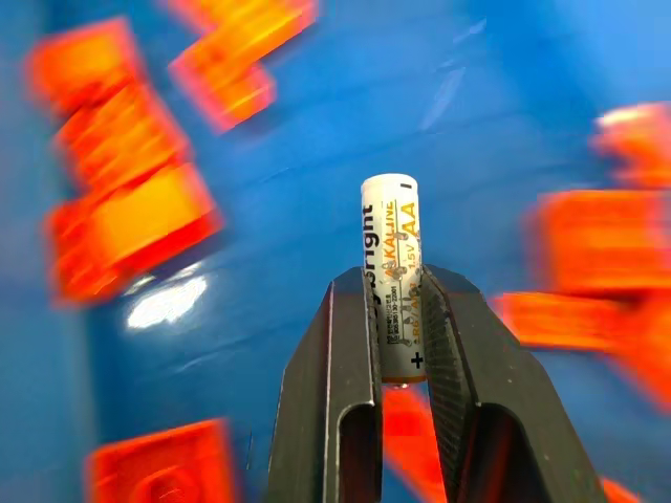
which nearer pixel (513, 365) vs pixel (235, 169) ... pixel (513, 365)
the AA battery at (390, 263) camera distance ... 94 mm
pixel (102, 228) camera distance ... 130 mm
est. distance pixel (254, 353) to the AA battery at (390, 263) ... 62 mm
depth to pixel (84, 474) ... 113 mm
foreground pick, pixel (254, 353) vs pixel (191, 468) ... pixel (191, 468)
pixel (395, 256) z-depth ... 94 mm
